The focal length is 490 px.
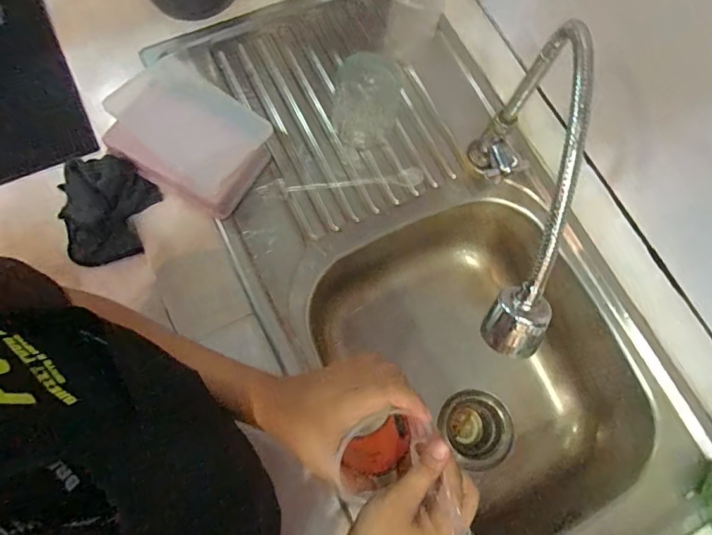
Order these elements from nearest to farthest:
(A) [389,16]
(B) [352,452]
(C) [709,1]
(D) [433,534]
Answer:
1. (D) [433,534]
2. (B) [352,452]
3. (C) [709,1]
4. (A) [389,16]

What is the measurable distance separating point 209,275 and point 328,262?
0.146 meters

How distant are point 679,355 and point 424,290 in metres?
0.344

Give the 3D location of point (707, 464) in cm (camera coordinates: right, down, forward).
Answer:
(41.3, 23.2, 57.5)

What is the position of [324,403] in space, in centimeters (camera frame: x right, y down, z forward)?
(-2.6, 11.2, 40.4)

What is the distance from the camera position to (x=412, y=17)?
713mm

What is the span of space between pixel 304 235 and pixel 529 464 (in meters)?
0.452

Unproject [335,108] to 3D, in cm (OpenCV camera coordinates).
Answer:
(-2.6, -20.0, 61.7)

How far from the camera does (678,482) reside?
22.18 inches

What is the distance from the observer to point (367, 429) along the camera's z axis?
48.1 cm

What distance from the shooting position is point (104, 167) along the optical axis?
604 mm

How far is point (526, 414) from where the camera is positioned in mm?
728

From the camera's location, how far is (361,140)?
0.652 metres

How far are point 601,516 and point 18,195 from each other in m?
0.791

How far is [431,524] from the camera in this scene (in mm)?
379

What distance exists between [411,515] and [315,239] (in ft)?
1.130

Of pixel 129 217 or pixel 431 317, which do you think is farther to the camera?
pixel 431 317

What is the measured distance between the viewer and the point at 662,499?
554 mm

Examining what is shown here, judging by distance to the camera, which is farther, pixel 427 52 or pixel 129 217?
pixel 427 52

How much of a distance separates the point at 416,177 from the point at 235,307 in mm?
288

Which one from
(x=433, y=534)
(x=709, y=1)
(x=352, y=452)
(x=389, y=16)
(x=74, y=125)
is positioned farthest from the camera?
(x=74, y=125)

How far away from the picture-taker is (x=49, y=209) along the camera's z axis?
608 millimetres
